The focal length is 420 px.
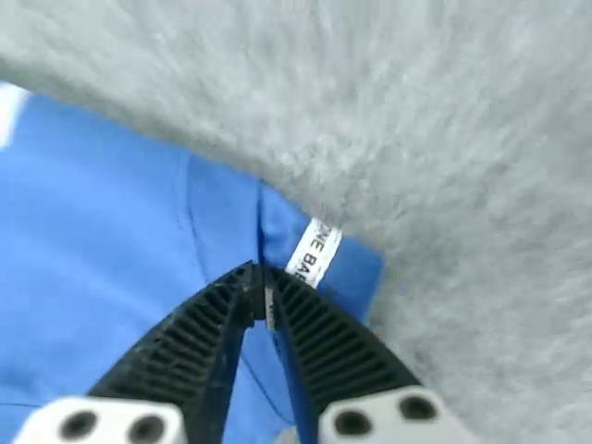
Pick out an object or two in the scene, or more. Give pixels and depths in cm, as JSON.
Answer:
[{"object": "blue shirt", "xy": [101, 212], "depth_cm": 13.1}, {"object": "small white label", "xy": [313, 250], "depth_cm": 13.0}]

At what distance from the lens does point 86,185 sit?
127mm

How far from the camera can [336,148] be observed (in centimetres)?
12.3

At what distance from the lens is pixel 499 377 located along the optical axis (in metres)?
0.162

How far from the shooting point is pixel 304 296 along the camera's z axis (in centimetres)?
11.5

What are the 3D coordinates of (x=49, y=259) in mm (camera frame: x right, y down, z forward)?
(-79, 14, 138)

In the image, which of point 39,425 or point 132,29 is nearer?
point 39,425

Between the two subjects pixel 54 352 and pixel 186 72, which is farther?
pixel 54 352

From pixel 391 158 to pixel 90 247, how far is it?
0.326 feet

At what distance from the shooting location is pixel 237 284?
0.119 meters

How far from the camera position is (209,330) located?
0.099 meters

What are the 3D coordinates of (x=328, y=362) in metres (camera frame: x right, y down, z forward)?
(0.008, 0.032, 0.091)

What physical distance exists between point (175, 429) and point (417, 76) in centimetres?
10.0

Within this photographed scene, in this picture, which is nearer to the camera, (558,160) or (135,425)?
(135,425)

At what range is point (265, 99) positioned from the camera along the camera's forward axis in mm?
117

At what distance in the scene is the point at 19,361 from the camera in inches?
6.19

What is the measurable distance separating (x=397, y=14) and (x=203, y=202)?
0.245ft

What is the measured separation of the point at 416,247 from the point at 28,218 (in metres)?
0.124
